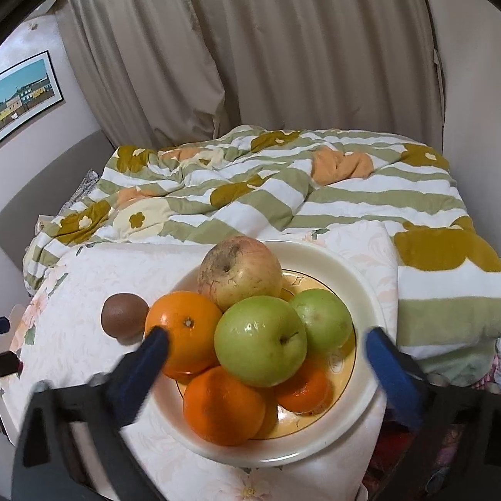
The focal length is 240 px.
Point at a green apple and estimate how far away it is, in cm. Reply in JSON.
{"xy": [259, 338], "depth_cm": 11.9}
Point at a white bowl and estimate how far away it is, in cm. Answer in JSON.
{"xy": [311, 259], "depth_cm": 21.9}
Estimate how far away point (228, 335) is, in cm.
12.5
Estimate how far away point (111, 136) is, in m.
1.282
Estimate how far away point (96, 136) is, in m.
1.214
